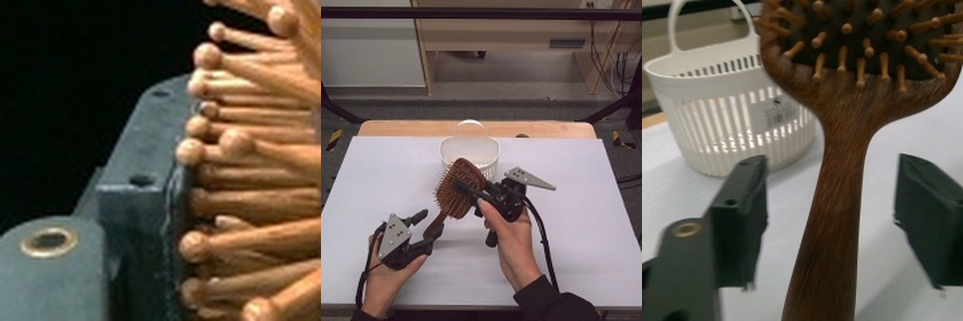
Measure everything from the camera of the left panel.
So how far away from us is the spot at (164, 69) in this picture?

Depth: 1.40 metres.

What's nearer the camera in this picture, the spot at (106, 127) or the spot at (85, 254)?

The spot at (85, 254), I think.

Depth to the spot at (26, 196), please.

Roughly 1.31 metres.

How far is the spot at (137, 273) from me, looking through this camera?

Close to 0.08 metres.

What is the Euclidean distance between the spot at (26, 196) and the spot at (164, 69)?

roughly 0.37 metres

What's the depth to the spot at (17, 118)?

It's 1.29 metres away.

